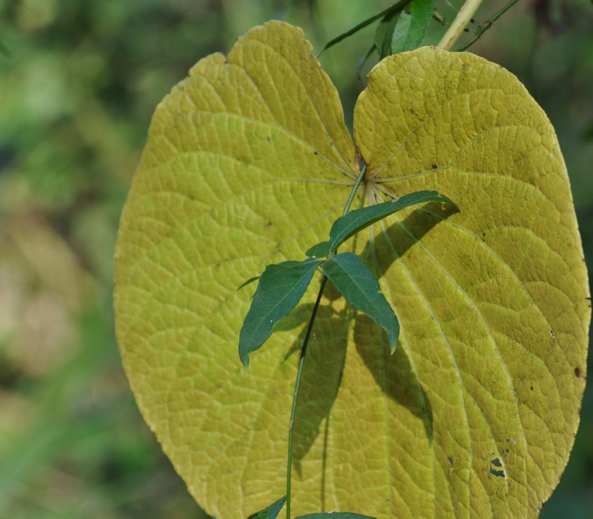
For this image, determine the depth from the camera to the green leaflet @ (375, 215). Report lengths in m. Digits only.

0.295

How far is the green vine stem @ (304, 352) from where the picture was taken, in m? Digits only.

0.308

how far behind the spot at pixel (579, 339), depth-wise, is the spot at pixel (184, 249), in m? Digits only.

0.090

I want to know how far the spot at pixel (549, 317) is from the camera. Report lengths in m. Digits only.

0.290

